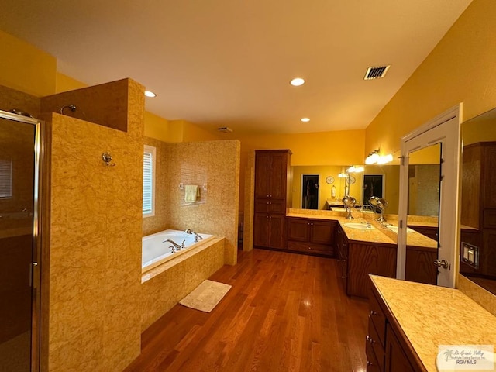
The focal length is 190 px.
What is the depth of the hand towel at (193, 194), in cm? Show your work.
Edges: (191, 184), (191, 202)
True size ≈ 34.7 cm
Size in the image = 202 - 184 = 18 px
Distance from the camera = focal length · true size / size in the image = 190 · 34.7 / 18 = 366.3 cm
